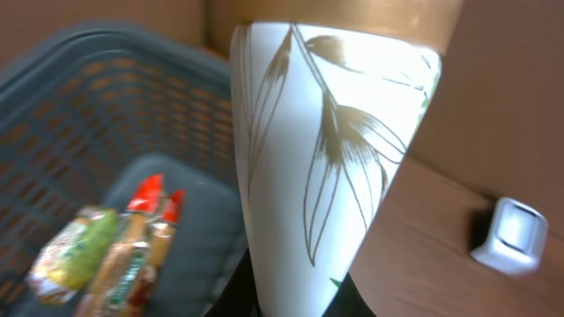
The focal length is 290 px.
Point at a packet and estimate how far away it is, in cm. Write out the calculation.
Position in the image: (71, 255)
Edges: (57, 235), (94, 272)
Span in the image = sqrt((94 - 57)^2 + (272 - 235)^2) = 52 px
Physical span: about 7.1 cm
Depth = focal length * physical span / span in the image = 290 * 7.1 / 52 = 39.6 cm
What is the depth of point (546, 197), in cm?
59.4
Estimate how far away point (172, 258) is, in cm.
45.5
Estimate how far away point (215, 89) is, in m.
0.340
